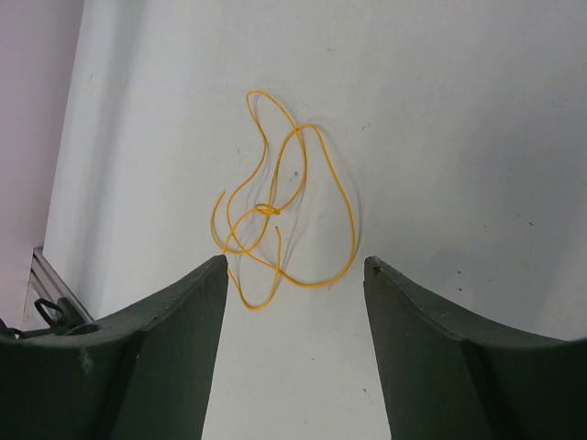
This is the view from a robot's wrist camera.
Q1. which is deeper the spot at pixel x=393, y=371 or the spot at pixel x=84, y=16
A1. The spot at pixel x=84, y=16

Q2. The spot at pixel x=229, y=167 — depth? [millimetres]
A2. 309 mm

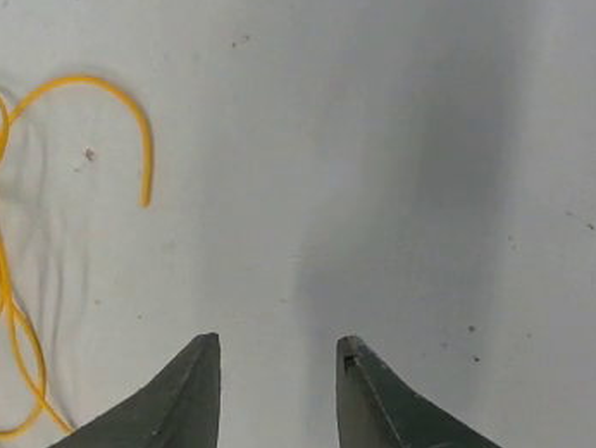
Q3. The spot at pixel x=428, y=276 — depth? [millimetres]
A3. 181 mm

